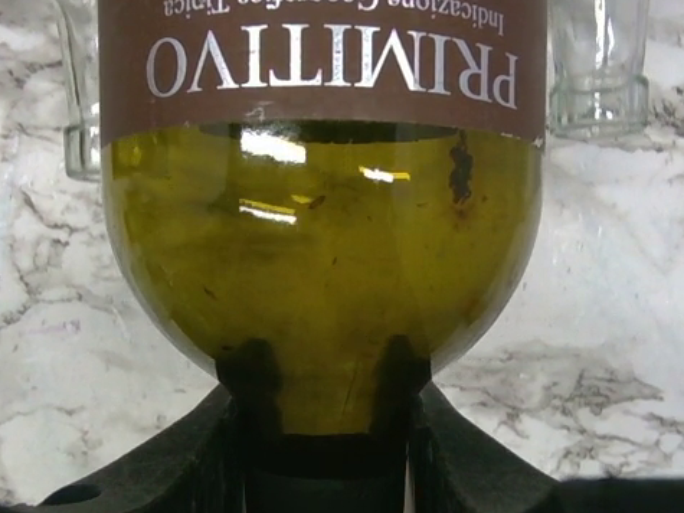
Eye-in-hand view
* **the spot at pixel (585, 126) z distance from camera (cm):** 26.5
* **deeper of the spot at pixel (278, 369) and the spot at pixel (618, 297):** spot at pixel (618, 297)
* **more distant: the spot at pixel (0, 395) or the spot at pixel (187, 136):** spot at pixel (0, 395)
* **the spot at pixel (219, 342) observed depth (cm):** 9.3
